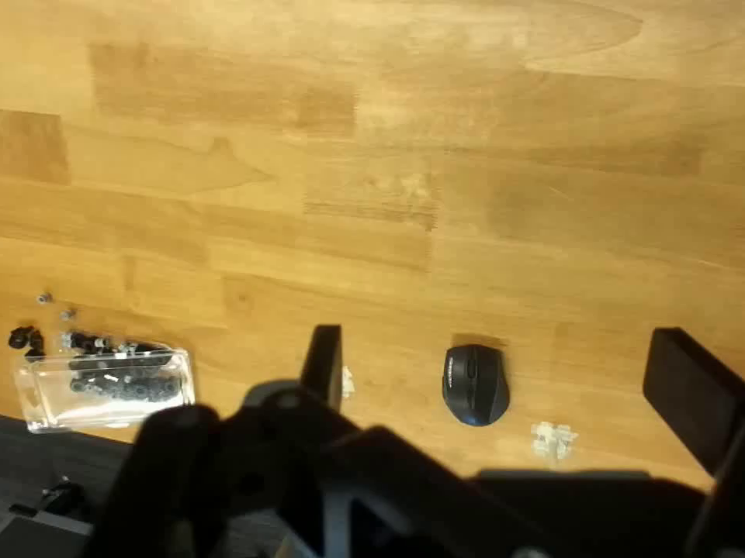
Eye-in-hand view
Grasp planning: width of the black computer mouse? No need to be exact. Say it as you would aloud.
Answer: seven centimetres
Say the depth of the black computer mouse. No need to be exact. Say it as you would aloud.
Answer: fifty-nine centimetres
